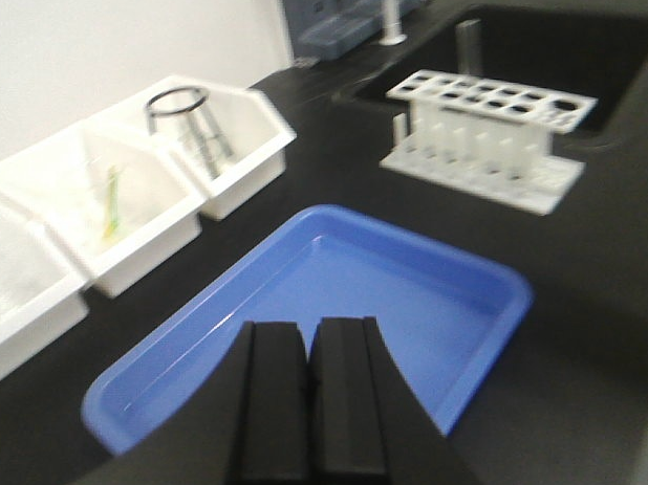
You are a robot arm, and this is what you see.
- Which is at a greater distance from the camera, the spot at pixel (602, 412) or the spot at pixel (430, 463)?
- the spot at pixel (602, 412)
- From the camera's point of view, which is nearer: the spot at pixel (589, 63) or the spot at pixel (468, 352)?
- the spot at pixel (468, 352)
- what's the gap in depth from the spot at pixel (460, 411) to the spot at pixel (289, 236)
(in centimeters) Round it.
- 17 cm
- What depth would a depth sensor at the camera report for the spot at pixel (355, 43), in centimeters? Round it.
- 101 cm
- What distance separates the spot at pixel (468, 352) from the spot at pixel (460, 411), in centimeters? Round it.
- 7 cm
